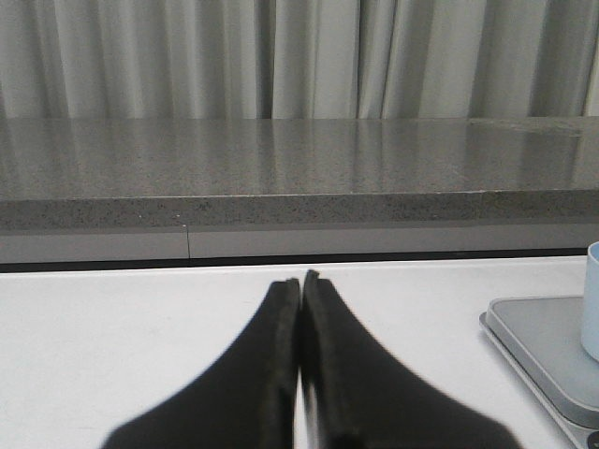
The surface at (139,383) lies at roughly 38.6 cm from the camera.
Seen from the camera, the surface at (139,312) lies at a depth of 48.2 cm.
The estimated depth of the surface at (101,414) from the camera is 35.2 cm.
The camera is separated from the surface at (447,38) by 115.9 cm.
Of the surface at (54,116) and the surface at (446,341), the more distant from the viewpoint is the surface at (54,116).
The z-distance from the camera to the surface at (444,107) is 121.0 cm.
